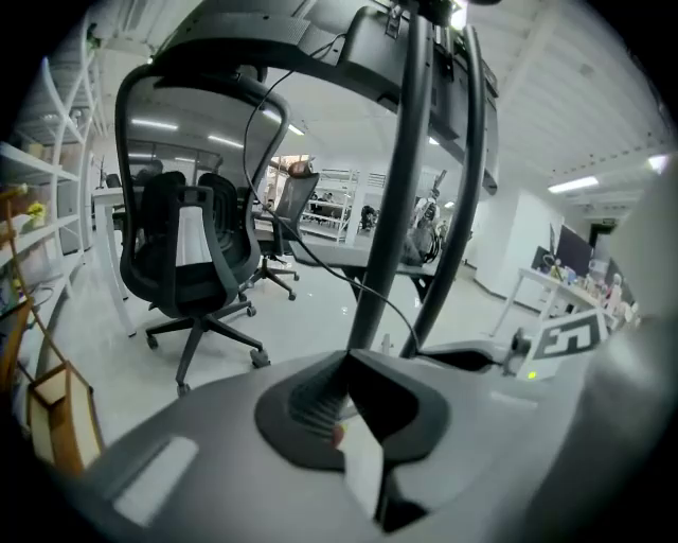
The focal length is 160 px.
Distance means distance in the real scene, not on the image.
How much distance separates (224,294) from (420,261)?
0.615 m

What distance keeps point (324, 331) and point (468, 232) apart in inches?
36.35

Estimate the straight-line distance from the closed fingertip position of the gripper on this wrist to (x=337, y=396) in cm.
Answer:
3.7

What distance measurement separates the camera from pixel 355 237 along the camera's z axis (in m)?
4.438

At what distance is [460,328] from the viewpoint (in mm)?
1268

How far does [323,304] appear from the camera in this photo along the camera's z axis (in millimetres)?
1281

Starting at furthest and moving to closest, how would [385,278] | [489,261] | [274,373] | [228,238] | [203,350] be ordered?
[489,261], [203,350], [228,238], [385,278], [274,373]

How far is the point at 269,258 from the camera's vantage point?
1.298 m

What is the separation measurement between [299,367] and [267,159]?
585mm

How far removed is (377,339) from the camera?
98.2 cm

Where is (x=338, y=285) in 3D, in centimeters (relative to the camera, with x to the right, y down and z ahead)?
(-4.5, 15.0, 167.4)

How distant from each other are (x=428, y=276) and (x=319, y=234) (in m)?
4.225

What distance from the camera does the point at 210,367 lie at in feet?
1.774

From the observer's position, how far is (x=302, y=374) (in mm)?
71

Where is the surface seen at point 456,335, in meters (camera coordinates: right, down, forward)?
(0.970, 0.549, 1.149)

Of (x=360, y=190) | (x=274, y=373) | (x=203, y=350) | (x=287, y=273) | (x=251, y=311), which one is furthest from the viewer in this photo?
(x=360, y=190)

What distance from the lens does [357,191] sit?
4.044 meters

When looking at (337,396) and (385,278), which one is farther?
(385,278)

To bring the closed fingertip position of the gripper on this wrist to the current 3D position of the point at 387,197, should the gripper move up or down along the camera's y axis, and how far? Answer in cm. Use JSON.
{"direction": "up", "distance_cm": 15.9}

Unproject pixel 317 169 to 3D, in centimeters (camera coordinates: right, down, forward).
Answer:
(-76.3, -307.4, 428.1)

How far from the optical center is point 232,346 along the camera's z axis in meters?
0.691

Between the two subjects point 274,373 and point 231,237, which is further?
point 231,237

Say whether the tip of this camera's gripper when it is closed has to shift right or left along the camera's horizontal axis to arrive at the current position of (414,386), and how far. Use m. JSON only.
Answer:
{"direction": "right", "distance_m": 0.024}

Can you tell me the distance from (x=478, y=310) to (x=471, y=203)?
2217 millimetres

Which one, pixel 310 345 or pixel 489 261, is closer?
pixel 310 345

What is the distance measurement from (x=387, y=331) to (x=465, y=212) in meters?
0.985

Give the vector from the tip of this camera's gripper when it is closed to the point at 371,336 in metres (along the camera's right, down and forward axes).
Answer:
(0.046, 0.071, 0.180)
